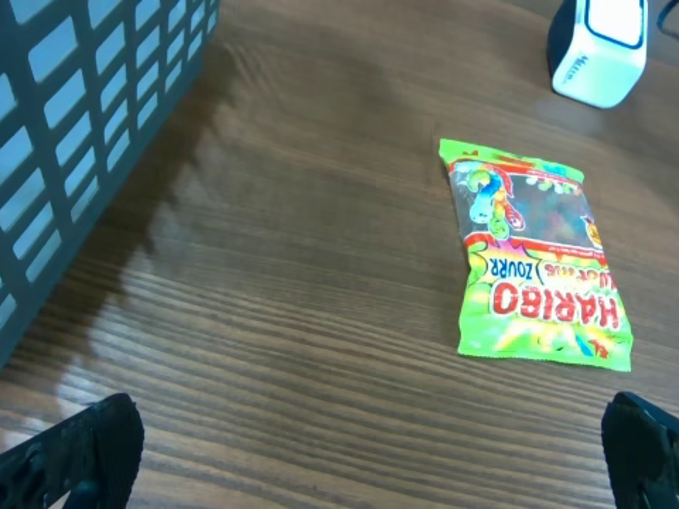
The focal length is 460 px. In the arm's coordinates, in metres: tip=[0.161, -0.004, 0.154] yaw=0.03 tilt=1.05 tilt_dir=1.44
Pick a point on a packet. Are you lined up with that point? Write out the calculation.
Packet: at (541, 308)
Spot straight below the gripper: (282, 494)
Error right in the image ≈ 0.161 m
Error up in the image ≈ 0.118 m
Image right, in the arm's axes = (cos(yaw), sin(yaw)) = (cos(0.03), sin(0.03)) = (1.000, 0.030)
Image up, in the arm's axes = (-sin(yaw), cos(yaw)) = (-0.030, 1.000)
Move = error right × image right + error up × image up = 0.161 × (1.000, 0.030) + 0.118 × (-0.030, 1.000) = (0.157, 0.123) m
New position = tip + move = (0.161, -0.004) + (0.157, 0.123) = (0.318, 0.119) m
Distance to move = √(0.157² + 0.123²) = 0.199 m
Lined up (within 0.02 m)? 0.199 ≥ 0.02, so no
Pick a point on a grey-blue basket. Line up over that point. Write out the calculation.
Grey-blue basket: at (60, 77)
Spot straight below the gripper: (282, 494)
Error right in the image ≈ -0.113 m
Error up in the image ≈ 0.124 m
Image right, in the arm's axes = (cos(yaw), sin(yaw)) = (cos(0.03), sin(0.03)) = (1.000, 0.030)
Image up, in the arm's axes = (-sin(yaw), cos(yaw)) = (-0.030, 1.000)
Move = error right × image right + error up × image up = -0.113 × (1.000, 0.030) + 0.124 × (-0.030, 1.000) = (-0.117, 0.121) m
New position = tip + move = (0.161, -0.004) + (-0.117, 0.121) = (0.044, 0.117) m
Distance to move = √((-0.117)² + 0.121²) = 0.168 m
Lined up already (within 0.02 m)? 0.168 ≥ 0.02, so no
